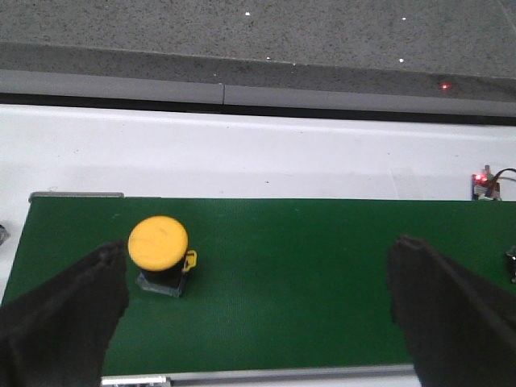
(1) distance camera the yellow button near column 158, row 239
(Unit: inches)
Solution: ~10.1 inches
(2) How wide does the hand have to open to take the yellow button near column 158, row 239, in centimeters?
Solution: ~3.7 centimeters
